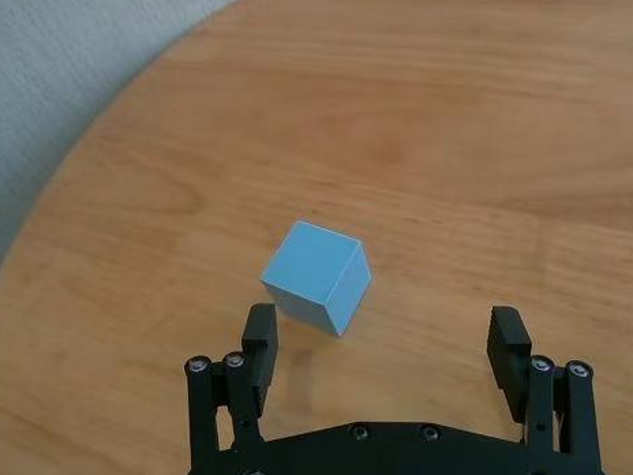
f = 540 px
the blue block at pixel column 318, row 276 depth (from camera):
205mm
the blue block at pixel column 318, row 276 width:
40mm
